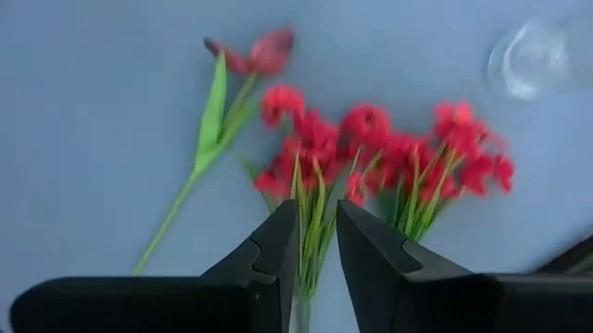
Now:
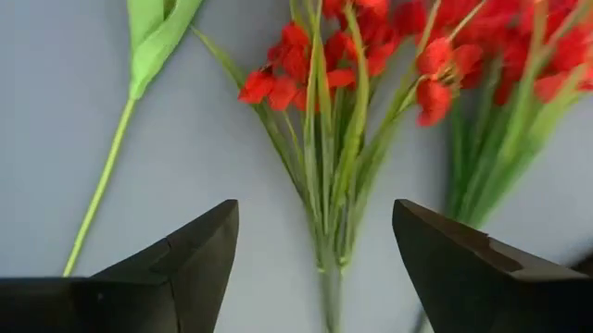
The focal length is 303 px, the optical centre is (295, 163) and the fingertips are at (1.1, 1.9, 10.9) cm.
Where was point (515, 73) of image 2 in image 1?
[409, 185]
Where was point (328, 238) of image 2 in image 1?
[301, 279]
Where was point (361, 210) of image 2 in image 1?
[322, 259]
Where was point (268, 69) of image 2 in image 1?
[271, 172]
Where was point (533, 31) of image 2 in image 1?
[415, 167]
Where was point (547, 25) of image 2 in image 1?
[421, 163]
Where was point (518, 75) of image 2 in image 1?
[411, 186]
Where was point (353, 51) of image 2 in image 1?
[318, 170]
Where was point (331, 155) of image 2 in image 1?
[305, 224]
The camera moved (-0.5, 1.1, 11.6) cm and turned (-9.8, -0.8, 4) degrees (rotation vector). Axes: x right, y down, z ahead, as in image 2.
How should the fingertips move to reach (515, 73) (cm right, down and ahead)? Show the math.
In image 1: (409, 185)
Lens distortion: small
Without the rotation = (409, 185) rotated by (9.8, 0.8, -4) degrees = (414, 125)
Parallax in x = 414 - 515 = -101 px
Pixels from centre = 414 - 295 = 119 px
Depth = (focal length · move right - pixels from centre · move ahead) / parallax = (303 · (-0.5) - 119 · 11.6) / (-101) = (-151.5 - 1380.4) / (-101) = -1531.9 / (-101) = 15.2 cm
Right of the camera ≈ 11.3 cm
Down from the camera ≈ -4.6 cm
Offset = (right, down, depth) - fingertips = (11.3, -4.6, 15.2) - (1.1, 1.9, 10.9) = (10.2, -6.5, 4.3) cm
Between the fingers? no
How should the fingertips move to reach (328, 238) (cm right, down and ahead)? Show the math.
In image 1: (301, 279)
Lens distortion: small, but the parallax is too slight for a reliable depth
Depth ≈ 18.6 cm
Right of the camera = (x - centre x) · depth / focal length = (328 - 295) · 18.6 / 303 = 2.0 cm
Down from the camera = (y - centre y) · depth / focal length = (238 - 163) · 18.6 / 303 = 4.6 cm
Offset = (right, down, depth) - fingertips = (2.0, 4.6, 18.6) - (1.1, 1.9, 10.9) = (0.9, 2.7, 7.7) cm
Between the fingers? no
